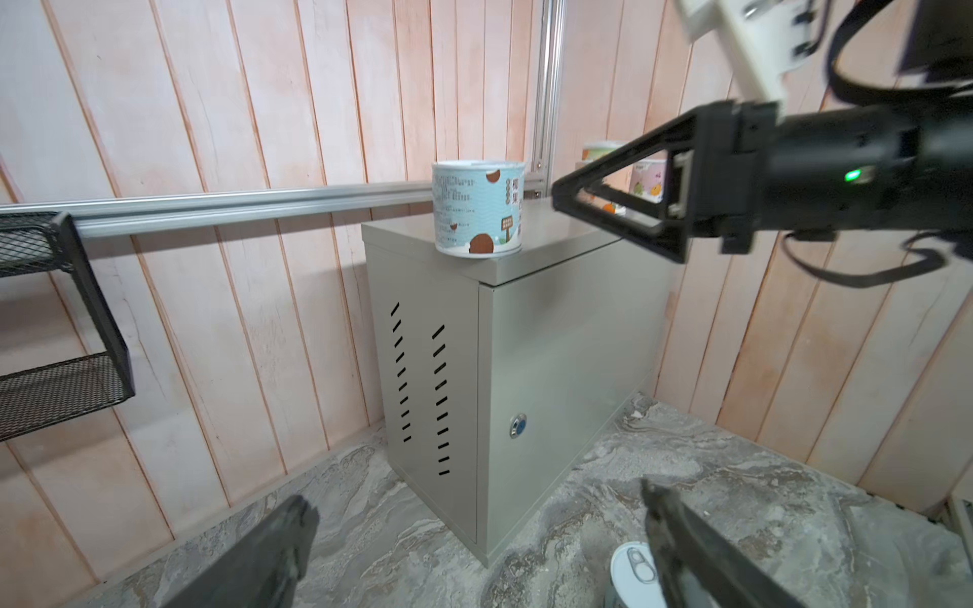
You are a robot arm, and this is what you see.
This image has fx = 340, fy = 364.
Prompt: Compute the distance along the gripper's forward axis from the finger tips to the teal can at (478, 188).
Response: 195 millimetres.

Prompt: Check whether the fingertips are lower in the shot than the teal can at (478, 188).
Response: Yes.

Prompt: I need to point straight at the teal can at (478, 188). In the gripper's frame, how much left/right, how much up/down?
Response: Right by 4 millimetres; up by 53 millimetres.

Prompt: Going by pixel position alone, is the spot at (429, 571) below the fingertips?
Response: Yes.

